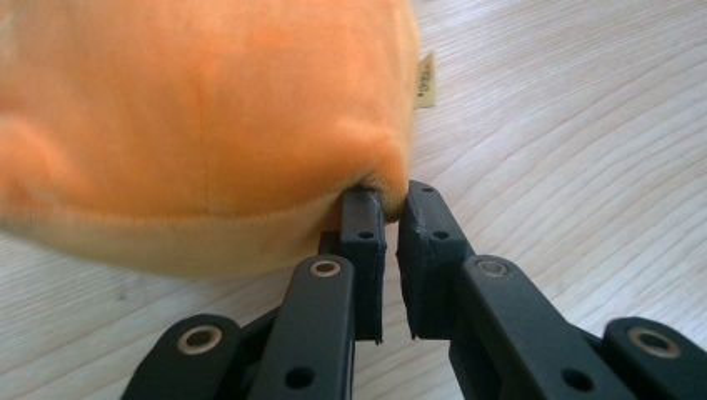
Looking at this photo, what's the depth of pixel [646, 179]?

The camera is 15.5 cm from pixel [646, 179].

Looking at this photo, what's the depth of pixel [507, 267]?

The camera is 7.1 cm from pixel [507, 267].

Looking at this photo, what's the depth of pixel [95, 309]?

The camera is 14.3 cm from pixel [95, 309].

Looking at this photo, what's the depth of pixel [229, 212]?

The camera is 9.6 cm from pixel [229, 212].

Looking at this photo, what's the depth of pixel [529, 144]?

The camera is 16.5 cm from pixel [529, 144].

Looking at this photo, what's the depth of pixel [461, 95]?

The camera is 17.7 cm from pixel [461, 95].

